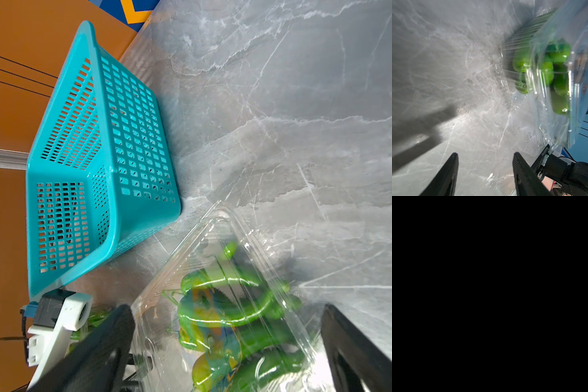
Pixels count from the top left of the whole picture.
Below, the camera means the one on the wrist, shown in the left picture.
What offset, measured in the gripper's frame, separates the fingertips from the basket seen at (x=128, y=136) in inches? 4.4 left / 1.1 up / 7.3 forward
